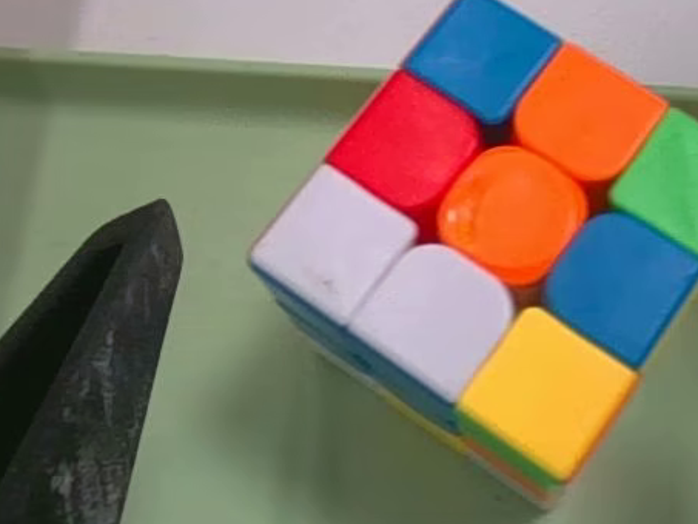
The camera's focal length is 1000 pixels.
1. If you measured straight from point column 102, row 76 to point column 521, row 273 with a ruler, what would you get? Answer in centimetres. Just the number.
11.5
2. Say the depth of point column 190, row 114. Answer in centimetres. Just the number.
21.7
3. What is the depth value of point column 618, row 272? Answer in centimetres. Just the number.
13.5
